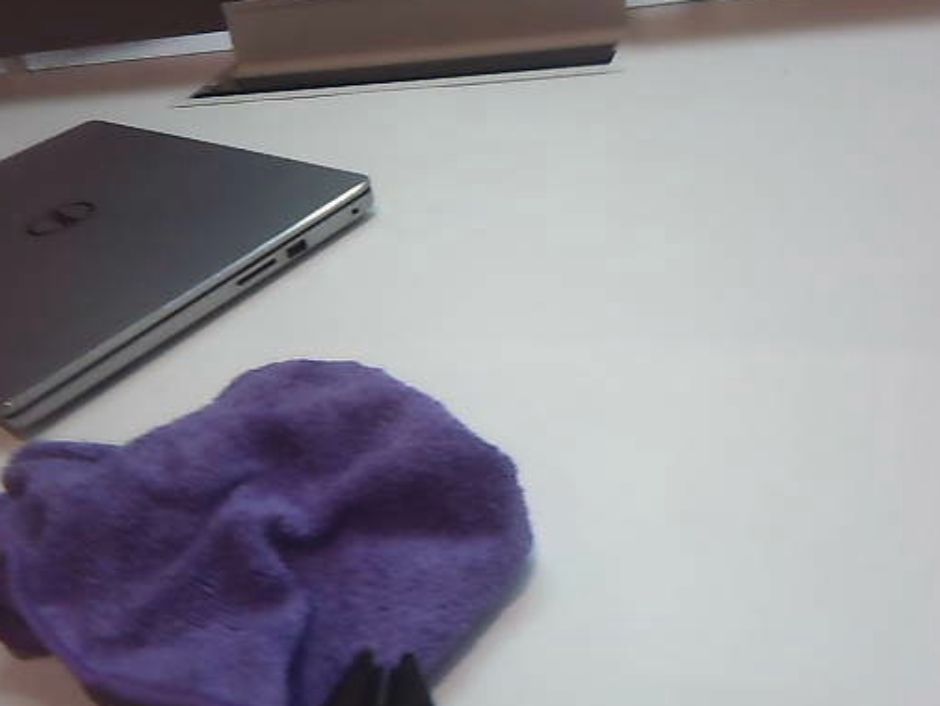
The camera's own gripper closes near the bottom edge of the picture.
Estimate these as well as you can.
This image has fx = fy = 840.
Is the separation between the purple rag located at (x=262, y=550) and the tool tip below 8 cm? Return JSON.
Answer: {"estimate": false}
